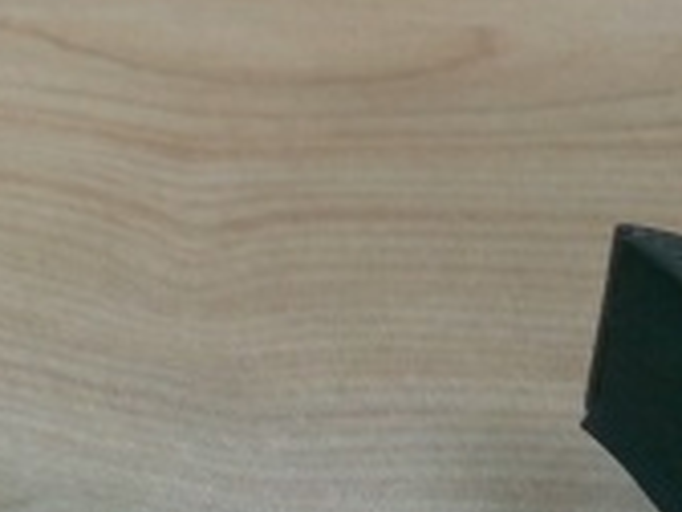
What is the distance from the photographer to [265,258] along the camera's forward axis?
0.14 metres

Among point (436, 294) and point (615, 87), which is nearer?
point (436, 294)

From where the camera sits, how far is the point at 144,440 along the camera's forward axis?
126mm

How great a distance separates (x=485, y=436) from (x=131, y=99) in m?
0.09

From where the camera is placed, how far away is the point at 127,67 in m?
0.17

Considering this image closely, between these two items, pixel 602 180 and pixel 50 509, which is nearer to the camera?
pixel 50 509

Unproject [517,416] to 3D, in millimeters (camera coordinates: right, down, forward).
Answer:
(24, 22, 132)

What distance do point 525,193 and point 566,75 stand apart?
28mm

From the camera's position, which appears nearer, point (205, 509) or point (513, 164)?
point (205, 509)

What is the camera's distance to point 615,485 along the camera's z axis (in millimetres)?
127

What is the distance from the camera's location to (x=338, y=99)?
162mm

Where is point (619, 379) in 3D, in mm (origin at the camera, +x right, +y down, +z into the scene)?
(28, 13, 98)

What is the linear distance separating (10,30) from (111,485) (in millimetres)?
97

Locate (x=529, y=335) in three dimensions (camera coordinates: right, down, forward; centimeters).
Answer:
(2.7, 1.2, 13.8)

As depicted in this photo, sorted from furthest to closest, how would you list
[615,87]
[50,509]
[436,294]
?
[615,87], [436,294], [50,509]

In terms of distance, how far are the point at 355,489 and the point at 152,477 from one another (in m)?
0.03

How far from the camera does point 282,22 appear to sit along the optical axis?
0.564 feet

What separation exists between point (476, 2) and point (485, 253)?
0.06m

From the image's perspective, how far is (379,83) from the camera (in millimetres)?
164

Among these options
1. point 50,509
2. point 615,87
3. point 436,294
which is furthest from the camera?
point 615,87

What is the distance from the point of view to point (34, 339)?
13.4cm

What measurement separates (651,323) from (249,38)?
10.2 centimetres

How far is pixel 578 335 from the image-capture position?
0.455ft
